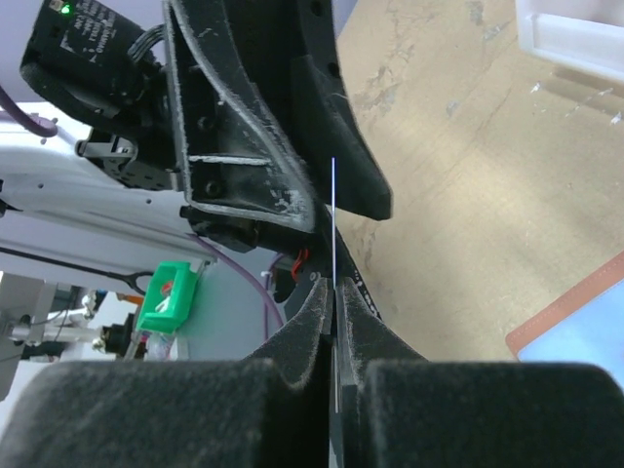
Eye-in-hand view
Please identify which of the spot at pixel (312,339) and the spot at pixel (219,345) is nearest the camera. Of the two, the spot at pixel (312,339) and the spot at pixel (219,345), the one nearest the camera is the spot at pixel (312,339).
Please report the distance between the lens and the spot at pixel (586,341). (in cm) The z-distance from the camera to the spot at pixel (586,341) is 21.7cm.
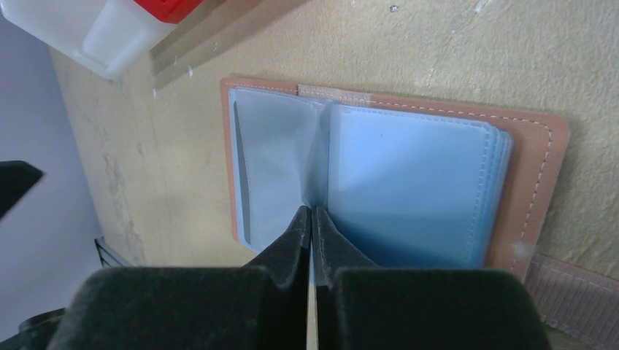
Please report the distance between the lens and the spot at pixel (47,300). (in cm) The z-distance from the camera to the spot at pixel (47,300) is 58.0cm.
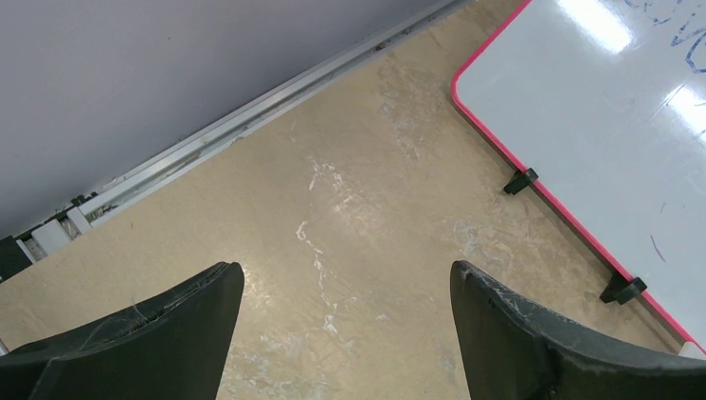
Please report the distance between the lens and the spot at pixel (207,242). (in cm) The z-distance from the camera to the spot at pixel (207,242) is 36.5cm.
